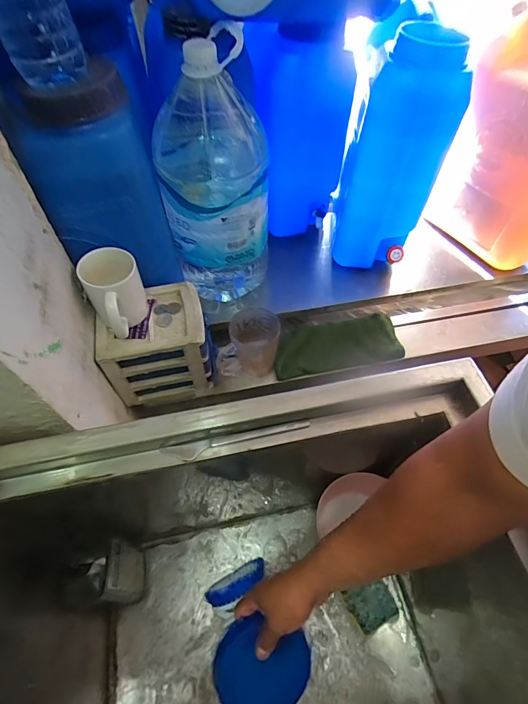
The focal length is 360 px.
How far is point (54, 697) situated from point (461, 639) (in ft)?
2.226

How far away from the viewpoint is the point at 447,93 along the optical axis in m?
0.611

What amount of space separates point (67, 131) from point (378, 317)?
0.621m

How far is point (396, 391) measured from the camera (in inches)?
16.75

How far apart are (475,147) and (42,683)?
4.262ft

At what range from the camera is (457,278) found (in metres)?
0.904

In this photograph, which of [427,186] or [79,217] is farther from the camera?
[427,186]

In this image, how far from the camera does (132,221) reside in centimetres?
56.7

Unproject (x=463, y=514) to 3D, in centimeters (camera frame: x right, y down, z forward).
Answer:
(17.4, 14.2, 30.9)

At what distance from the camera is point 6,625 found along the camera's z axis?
563mm

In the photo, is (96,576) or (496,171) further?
(496,171)

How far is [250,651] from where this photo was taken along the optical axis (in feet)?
1.458

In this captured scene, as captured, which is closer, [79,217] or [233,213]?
[79,217]

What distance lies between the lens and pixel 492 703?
0.574 metres

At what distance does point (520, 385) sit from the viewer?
25.9 cm

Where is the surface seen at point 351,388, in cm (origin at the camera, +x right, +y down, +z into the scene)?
(10.2, 4.3, 42.3)

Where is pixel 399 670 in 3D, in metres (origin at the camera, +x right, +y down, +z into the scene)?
(0.229, 0.538, 0.591)

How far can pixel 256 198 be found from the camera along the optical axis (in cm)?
64.8

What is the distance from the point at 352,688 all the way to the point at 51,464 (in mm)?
604

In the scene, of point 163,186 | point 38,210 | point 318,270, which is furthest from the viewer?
point 318,270

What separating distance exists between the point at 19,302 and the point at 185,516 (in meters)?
0.541

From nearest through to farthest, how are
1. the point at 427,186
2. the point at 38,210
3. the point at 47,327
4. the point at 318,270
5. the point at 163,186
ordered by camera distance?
the point at 47,327 → the point at 38,210 → the point at 163,186 → the point at 427,186 → the point at 318,270

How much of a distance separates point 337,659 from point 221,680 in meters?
0.269
